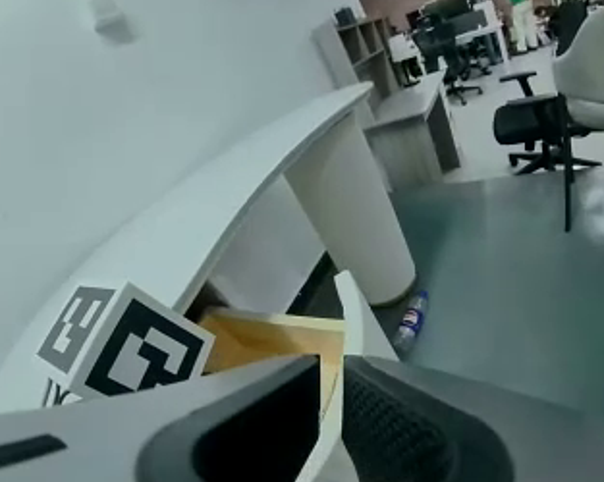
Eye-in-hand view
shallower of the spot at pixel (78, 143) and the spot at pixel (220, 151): the spot at pixel (78, 143)
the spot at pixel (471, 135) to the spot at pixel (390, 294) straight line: 199.1 centimeters
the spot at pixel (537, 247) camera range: 90.5 centimeters
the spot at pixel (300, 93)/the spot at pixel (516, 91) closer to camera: the spot at pixel (300, 93)
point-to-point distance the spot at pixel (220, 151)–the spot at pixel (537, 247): 123.4 centimeters
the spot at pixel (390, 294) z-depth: 105.6 centimeters
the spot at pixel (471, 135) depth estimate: 221.9 centimeters
